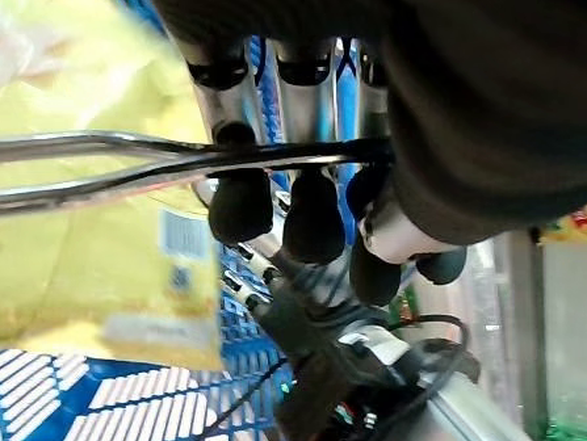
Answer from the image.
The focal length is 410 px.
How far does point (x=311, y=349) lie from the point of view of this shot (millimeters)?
226
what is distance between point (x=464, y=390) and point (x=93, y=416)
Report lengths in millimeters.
375
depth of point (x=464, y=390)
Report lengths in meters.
0.181
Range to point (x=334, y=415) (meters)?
0.192
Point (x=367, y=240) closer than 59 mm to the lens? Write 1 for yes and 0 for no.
0
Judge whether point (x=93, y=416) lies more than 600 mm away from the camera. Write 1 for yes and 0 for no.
0
